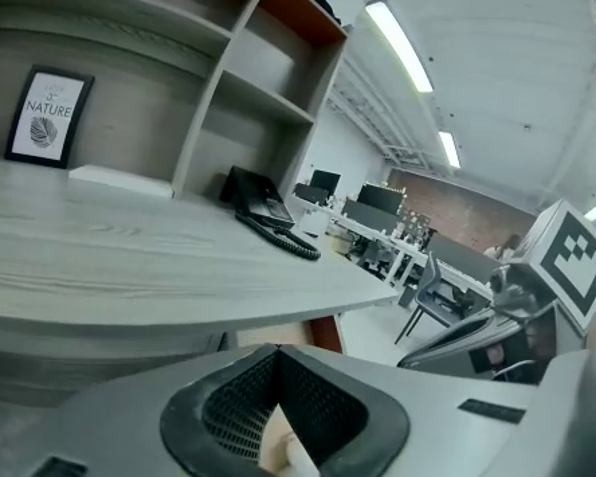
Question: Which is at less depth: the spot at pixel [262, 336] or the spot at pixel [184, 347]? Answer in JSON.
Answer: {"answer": "spot at pixel [184, 347]"}

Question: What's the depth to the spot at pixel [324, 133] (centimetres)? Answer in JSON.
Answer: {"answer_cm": 381.7}

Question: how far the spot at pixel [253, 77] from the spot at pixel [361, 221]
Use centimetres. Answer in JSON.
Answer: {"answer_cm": 234.4}

